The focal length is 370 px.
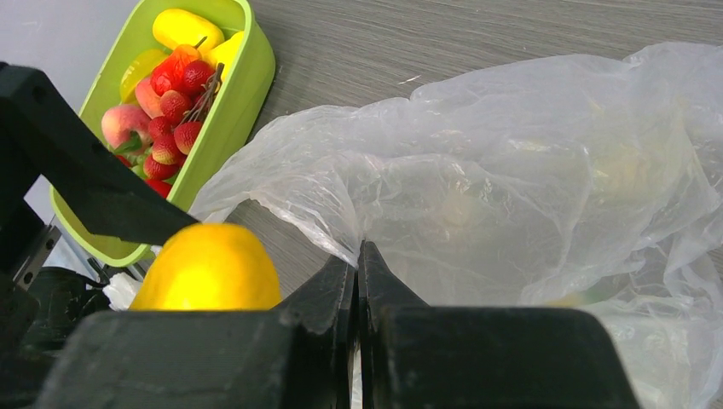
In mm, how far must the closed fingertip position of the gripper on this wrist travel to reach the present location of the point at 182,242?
84

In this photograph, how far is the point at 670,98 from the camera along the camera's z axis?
0.832 ft

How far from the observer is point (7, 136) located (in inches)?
6.00

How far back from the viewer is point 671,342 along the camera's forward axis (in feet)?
0.792

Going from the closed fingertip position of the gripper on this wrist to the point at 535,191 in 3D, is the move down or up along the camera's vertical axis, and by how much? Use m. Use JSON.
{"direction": "up", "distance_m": 0.026}

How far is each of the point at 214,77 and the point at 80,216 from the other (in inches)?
11.81

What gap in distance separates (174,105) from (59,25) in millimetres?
281

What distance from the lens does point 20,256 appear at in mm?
183

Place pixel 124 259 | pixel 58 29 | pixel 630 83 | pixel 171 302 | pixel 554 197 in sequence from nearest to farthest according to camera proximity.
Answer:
pixel 171 302 → pixel 554 197 → pixel 630 83 → pixel 124 259 → pixel 58 29

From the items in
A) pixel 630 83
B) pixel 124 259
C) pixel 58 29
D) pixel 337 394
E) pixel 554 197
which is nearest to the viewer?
pixel 337 394

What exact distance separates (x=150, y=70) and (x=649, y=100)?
1.967 ft

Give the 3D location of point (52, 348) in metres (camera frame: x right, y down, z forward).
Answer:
(-0.316, 0.145, 0.371)

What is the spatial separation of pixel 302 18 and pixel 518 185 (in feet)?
1.267

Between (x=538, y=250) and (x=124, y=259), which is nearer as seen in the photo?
(x=538, y=250)

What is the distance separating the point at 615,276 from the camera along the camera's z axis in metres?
0.261

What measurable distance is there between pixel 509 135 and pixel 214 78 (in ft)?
1.180

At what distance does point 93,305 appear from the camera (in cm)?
43.1

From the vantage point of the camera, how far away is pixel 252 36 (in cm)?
41.0

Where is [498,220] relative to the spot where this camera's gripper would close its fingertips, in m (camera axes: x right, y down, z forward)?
(0.090, -0.008, 0.088)

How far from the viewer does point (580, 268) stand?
254 millimetres

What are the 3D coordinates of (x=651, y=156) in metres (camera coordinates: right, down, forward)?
(0.193, -0.033, 0.244)

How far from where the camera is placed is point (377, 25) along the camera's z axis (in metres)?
0.425

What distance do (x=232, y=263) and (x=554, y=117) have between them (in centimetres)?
23.2

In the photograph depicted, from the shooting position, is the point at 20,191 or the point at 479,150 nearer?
the point at 20,191

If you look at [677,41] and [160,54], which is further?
[160,54]

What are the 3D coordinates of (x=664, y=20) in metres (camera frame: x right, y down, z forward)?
(0.243, -0.149, 0.295)

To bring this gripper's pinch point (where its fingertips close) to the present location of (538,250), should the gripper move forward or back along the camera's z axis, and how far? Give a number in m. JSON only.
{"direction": "forward", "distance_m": 0.097}
